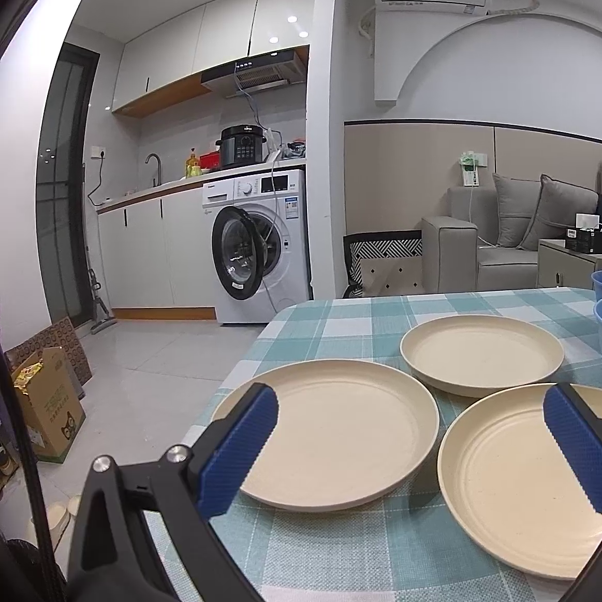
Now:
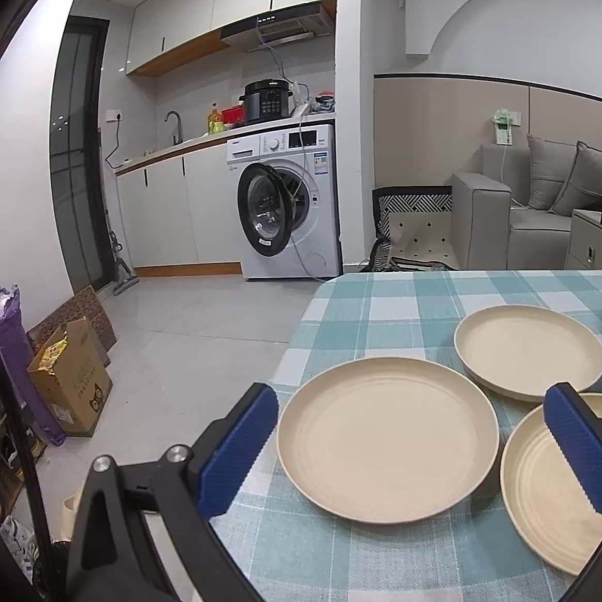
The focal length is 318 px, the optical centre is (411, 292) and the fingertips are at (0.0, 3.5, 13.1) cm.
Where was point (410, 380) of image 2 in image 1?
[355, 383]
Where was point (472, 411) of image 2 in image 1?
[415, 408]
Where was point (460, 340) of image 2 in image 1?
[408, 346]
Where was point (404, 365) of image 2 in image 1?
[347, 368]
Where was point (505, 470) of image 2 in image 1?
[444, 462]
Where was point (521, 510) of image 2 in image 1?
[468, 505]
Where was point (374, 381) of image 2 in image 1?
[318, 384]
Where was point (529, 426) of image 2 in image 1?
[474, 420]
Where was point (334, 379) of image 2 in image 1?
[275, 381]
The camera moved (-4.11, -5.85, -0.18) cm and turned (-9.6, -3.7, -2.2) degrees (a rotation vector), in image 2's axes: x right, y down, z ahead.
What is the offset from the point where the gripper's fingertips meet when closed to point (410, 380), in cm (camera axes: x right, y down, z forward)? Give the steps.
Same point in image 1: (355, 383)
Lens distortion: small
Corrected for the turn = (355, 383) rotated by (9.6, 3.7, 2.2) degrees = (375, 325)
Shift in y = 325 − 380 = -55 px
Pixels from centre = 325 − 292 = 33 px
Depth = (focal length × move down − pixels from centre × move ahead) ÷ shift = (318 × (-5.85) − 33 × (-0.18)) ÷ (-55) = (-1860.3 − (-5.94)) ÷ (-55) = -1854.36 ÷ (-55) = 33.7 cm
Right of the camera ≈ 0.0 cm
Down from the camera ≈ 9.6 cm
Offset = (right, down, depth) − fingertips = (0.0, 9.6, 33.7) − (0.0, 3.5, 13.1) = (0.0, 6.1, 20.6) cm
Would closing now pinch that exact spot? no
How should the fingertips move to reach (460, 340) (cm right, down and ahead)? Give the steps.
Same point in image 1: (408, 346)
Lens distortion: small
Corrected for the turn = (408, 346) rotated by (9.6, 3.7, 2.2) degrees = (427, 292)
Shift in y = 292 − 340 = -48 px
Pixels from centre = 292 − 292 = 0 px
Depth = (focal length × move down − pixels from centre × move ahead) ÷ shift = (318 × (-5.85) − 0 × (-0.18)) ÷ (-48) = (-1860.3 − 0) ÷ (-48) = -1860.3 ÷ (-48) = 38.8 cm
Right of the camera = (x − centre x) × depth ÷ focal length = (460 − 411) × 38.8 ÷ 318 = 6.0 cm
Down from the camera = (y − centre y) × depth ÷ focal length = (340 − 292) × 38.8 ÷ 318 = 5.9 cm
Offset = (right, down, depth) − fingertips = (6.0, 5.9, 38.8) − (0.0, 3.5, 13.1) = (6.0, 2.4, 25.7) cm
Would closing now pinch that exact spot? no
